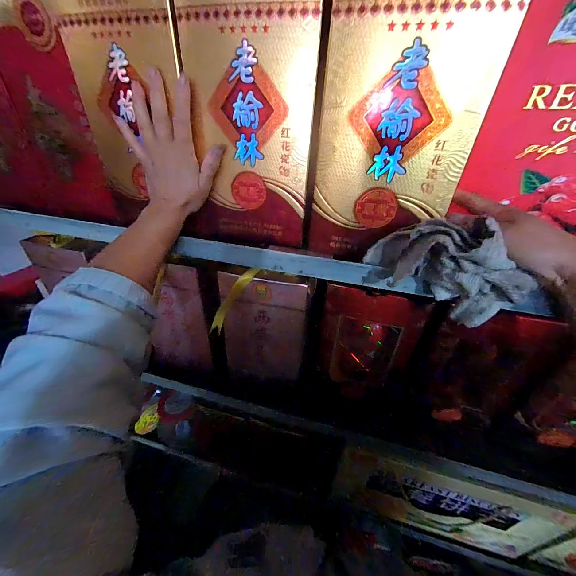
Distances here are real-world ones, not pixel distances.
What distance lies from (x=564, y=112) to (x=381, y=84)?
18.1cm

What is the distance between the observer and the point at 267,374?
0.470 m

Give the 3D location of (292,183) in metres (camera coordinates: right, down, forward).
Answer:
(0.006, -0.129, 0.302)

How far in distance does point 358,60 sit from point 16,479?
0.396 m

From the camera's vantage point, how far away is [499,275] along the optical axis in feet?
0.727

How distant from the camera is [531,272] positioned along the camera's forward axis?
0.741ft

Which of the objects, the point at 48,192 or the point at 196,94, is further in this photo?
the point at 48,192

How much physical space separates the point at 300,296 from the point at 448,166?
0.228 m

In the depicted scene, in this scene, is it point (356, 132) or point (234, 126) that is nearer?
point (356, 132)

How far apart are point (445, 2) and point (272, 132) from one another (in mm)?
172

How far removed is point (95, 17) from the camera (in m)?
0.264

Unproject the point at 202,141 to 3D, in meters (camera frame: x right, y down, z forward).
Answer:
(-0.104, -0.178, 0.299)

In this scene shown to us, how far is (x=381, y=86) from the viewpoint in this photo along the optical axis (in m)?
0.229

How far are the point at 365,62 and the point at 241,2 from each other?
12.9cm

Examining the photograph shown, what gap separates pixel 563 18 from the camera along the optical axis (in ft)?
0.705

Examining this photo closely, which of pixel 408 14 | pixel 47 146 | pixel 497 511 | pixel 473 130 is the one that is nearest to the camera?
pixel 408 14

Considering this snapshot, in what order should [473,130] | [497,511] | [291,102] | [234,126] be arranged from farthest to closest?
1. [497,511]
2. [234,126]
3. [291,102]
4. [473,130]

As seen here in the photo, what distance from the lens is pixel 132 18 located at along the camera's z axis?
0.849 ft

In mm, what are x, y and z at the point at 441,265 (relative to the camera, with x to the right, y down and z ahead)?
(148, -22, 237)

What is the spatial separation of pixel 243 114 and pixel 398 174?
184mm

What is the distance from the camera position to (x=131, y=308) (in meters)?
0.241

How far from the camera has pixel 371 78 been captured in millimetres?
228

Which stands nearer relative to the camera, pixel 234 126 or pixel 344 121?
pixel 344 121
